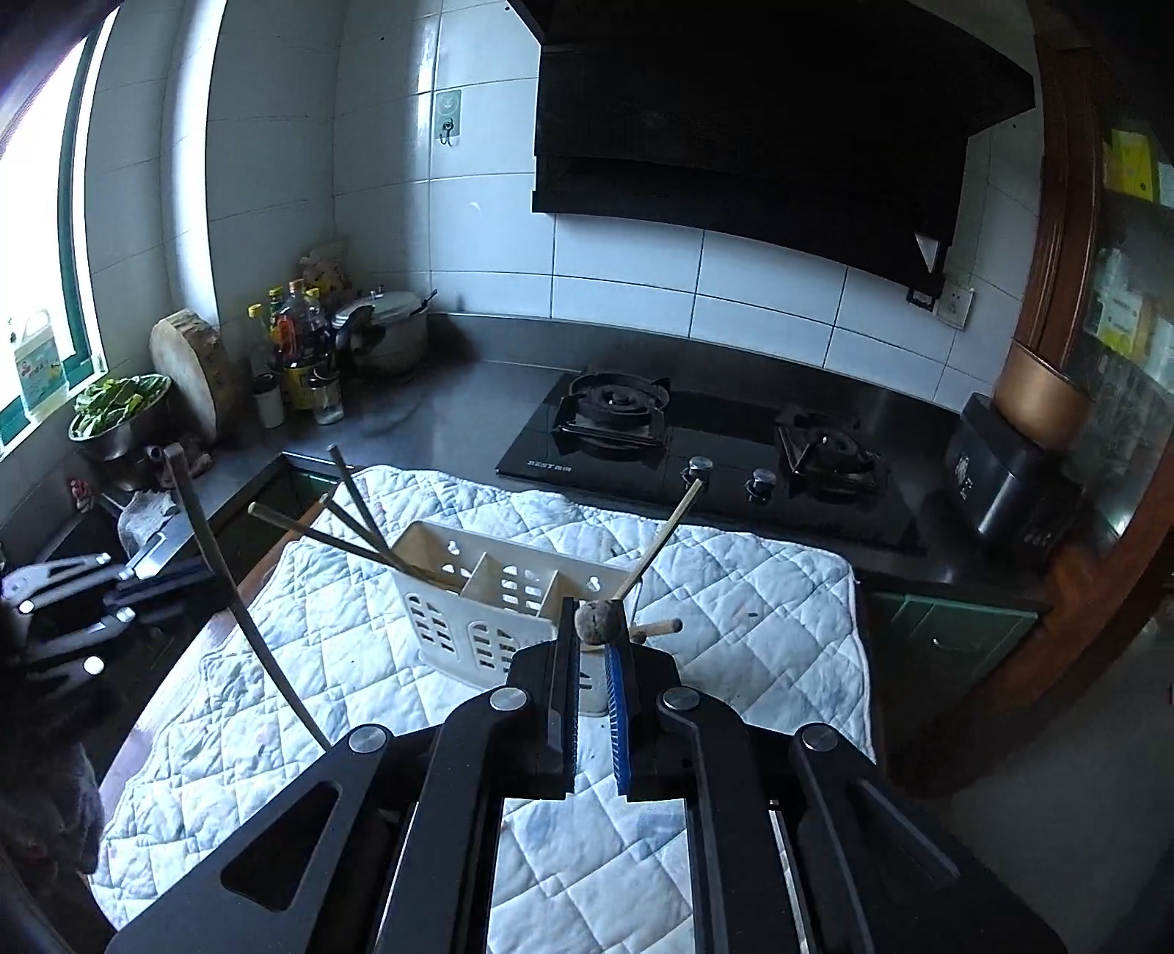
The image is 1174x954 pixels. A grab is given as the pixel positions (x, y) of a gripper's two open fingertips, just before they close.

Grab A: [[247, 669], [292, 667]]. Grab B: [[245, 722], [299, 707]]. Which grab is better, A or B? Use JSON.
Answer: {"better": "A", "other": "misses"}

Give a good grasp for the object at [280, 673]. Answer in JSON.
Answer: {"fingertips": [[245, 673], [296, 663]]}

